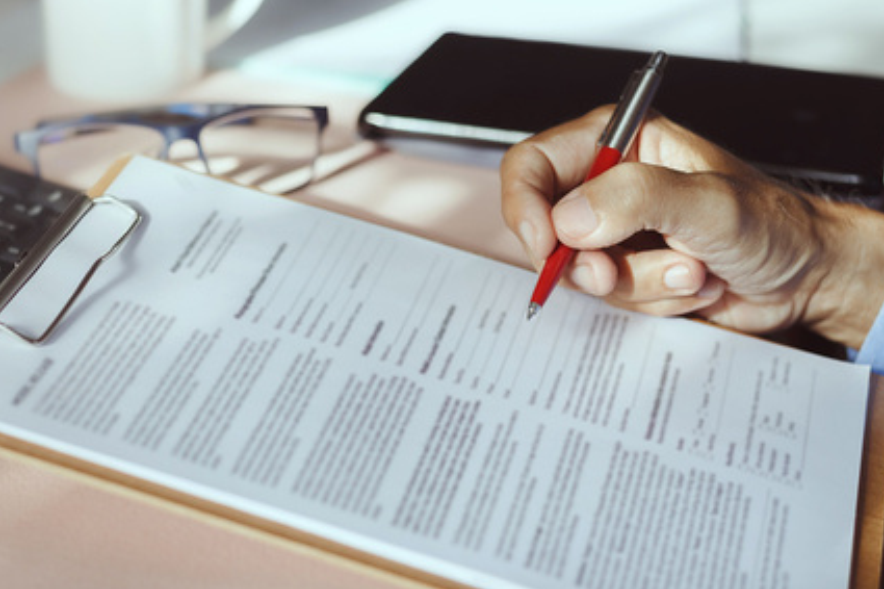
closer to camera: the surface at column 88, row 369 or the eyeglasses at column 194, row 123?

surface at column 88, row 369

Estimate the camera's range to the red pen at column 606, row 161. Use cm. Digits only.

64.6

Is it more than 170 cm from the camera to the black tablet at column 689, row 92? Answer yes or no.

No

